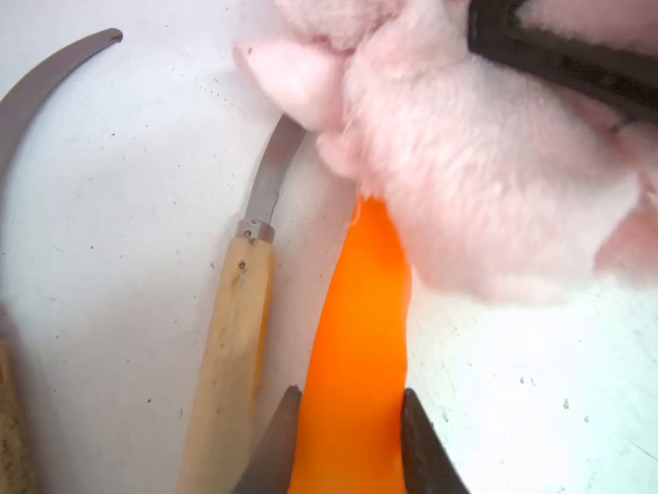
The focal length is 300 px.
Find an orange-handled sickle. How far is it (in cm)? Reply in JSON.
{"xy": [349, 471], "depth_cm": 7.1}
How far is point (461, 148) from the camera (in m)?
0.085
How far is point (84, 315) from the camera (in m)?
0.132
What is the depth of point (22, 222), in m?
0.143
